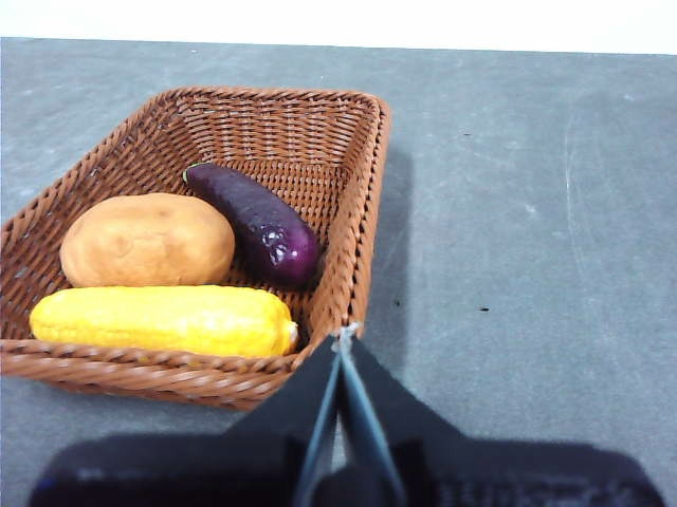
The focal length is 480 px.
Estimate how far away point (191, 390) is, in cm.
17.5
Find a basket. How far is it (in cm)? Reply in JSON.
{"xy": [354, 191], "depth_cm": 30.0}
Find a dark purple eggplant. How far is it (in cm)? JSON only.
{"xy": [255, 222], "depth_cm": 27.4}
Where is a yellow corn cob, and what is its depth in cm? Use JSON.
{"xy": [164, 319], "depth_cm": 21.4}
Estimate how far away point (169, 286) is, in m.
0.234
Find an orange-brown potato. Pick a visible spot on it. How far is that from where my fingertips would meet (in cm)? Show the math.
Where the fingertips would meet: pixel (346, 343), depth ≈ 13.4 cm
Orange-brown potato: pixel (146, 240), depth ≈ 23.6 cm
Forward = object depth - fingertip depth = 23.6 - 13.4 = 10.2 cm
Right of the fingertips ≈ -9.9 cm
Down from the fingertips ≈ -3.2 cm
Distance = √(forward² + right² + down²) = √(10.2² + (-9.9)² + (-3.2)²) = 14.6 cm
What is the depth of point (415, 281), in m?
0.306
